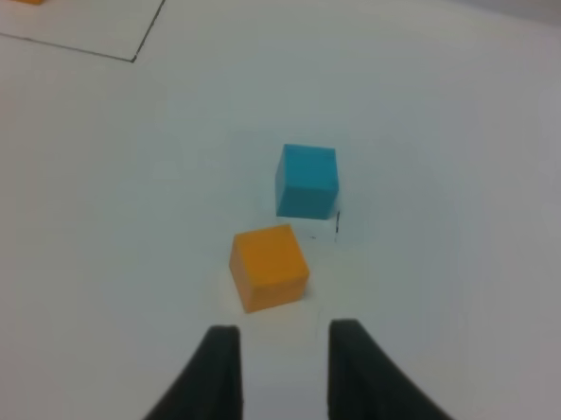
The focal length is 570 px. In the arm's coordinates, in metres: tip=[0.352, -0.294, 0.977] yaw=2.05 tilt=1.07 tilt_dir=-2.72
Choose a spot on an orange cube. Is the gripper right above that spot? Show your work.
Orange cube: pixel (270, 268)
Going straight down, the gripper lands: below the picture
Offset right in the picture ≈ 0.024 m
Offset up in the picture ≈ 0.150 m
Picture right, in the arm's axes = (cos(yaw), sin(yaw)) = (cos(2.05), sin(2.05)) = (-0.461, 0.887)
Picture up, in the arm's axes = (-sin(yaw), cos(yaw)) = (-0.887, -0.461)
Move = offset right × picture right + offset up × picture up = 0.024 × (-0.461, 0.887) + 0.150 × (-0.887, -0.461) = (-0.144, -0.048) m
Target = tip + move = (0.352, -0.294) + (-0.144, -0.048) = (0.208, -0.342) m
Distance to move = √((-0.144)² + (-0.048)²) = 0.152 m
Lined up (within 0.02 m)? 0.152 ≥ 0.02, so no
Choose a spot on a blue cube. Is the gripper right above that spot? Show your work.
Blue cube: pixel (306, 180)
Going straight down, the gripper lands: below the picture
Offset right in the picture ≈ 0.052 m
Offset up in the picture ≈ 0.226 m
Picture right, in the arm's axes = (cos(yaw), sin(yaw)) = (cos(2.05), sin(2.05)) = (-0.461, 0.887)
Picture up, in the arm's axes = (-sin(yaw), cos(yaw)) = (-0.887, -0.461)
Move = offset right × picture right + offset up × picture up = 0.052 × (-0.461, 0.887) + 0.226 × (-0.887, -0.461) = (-0.224, -0.058) m
Target = tip + move = (0.352, -0.294) + (-0.224, -0.058) = (0.128, -0.352) m
Distance to move = √((-0.224)² + (-0.058)²) = 0.231 m
Lined up (within 0.02 m)? 0.231 ≥ 0.02, so no
